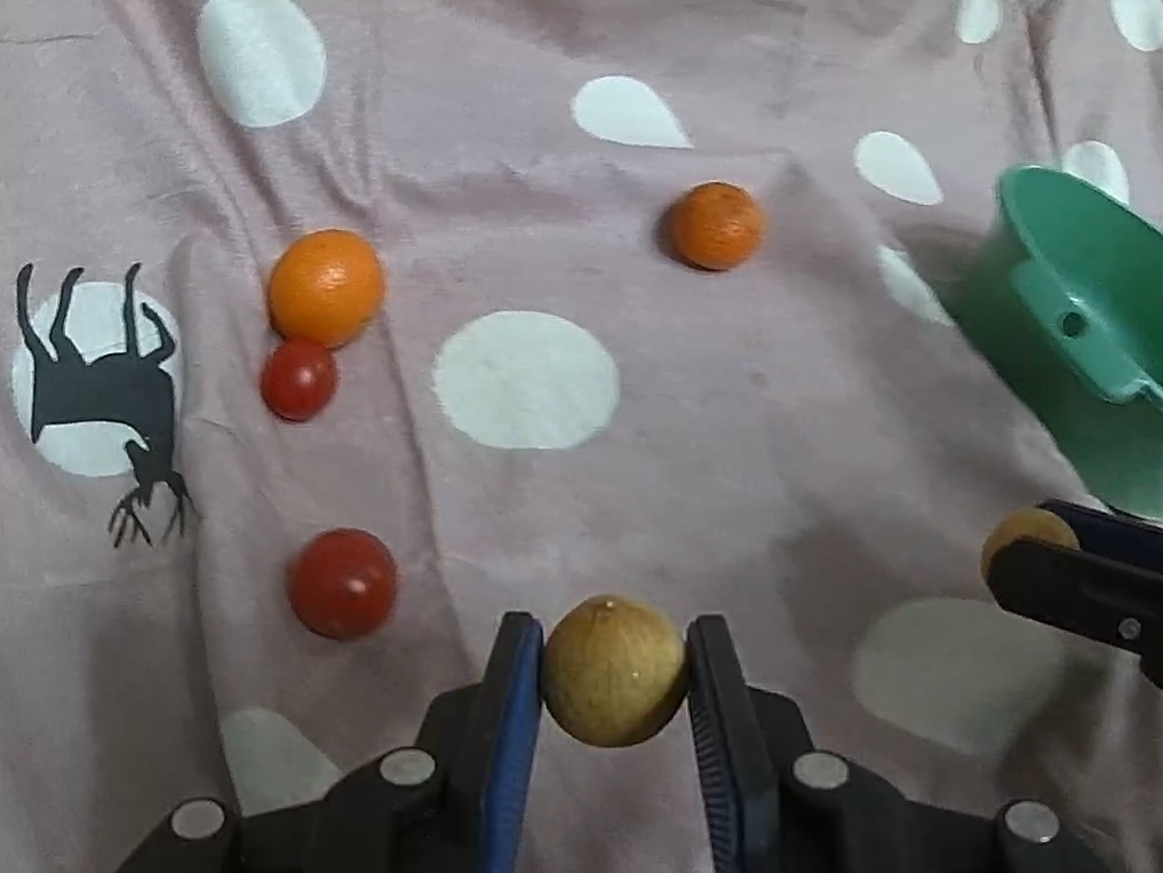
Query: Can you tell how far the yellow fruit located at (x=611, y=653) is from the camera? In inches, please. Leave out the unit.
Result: 4.0
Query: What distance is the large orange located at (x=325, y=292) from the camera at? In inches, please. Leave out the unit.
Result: 8.6
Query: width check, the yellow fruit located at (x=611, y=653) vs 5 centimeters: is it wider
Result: Nope
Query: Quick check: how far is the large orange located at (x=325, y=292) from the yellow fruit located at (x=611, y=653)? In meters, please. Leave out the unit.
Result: 0.175
